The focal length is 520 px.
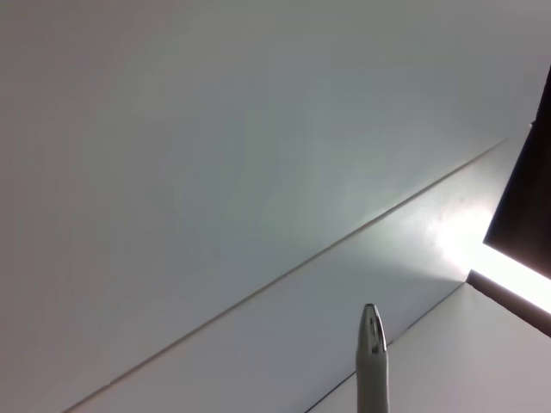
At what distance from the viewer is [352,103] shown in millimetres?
510

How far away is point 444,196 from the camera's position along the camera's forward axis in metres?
0.787

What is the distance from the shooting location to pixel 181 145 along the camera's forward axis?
1.296 feet

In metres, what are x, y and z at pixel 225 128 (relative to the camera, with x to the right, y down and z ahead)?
(-0.035, -0.063, 0.416)

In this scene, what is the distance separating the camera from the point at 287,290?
2.009ft

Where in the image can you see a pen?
(372,362)

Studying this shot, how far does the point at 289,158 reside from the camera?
0.488 meters

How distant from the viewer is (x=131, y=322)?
0.458 m

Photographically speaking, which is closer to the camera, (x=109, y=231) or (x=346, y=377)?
(x=109, y=231)

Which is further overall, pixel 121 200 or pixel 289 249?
pixel 289 249

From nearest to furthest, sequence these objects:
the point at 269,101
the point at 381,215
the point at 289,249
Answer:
1. the point at 269,101
2. the point at 289,249
3. the point at 381,215

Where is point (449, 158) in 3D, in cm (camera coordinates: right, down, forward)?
(24.8, -6.9, 72.7)

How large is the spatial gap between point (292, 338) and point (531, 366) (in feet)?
1.742

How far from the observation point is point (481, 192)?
0.882 metres

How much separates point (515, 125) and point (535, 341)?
43.8cm

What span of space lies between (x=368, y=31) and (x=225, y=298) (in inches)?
11.43

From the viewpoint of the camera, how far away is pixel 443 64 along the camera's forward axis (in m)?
0.584

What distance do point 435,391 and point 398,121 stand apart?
54.7 cm
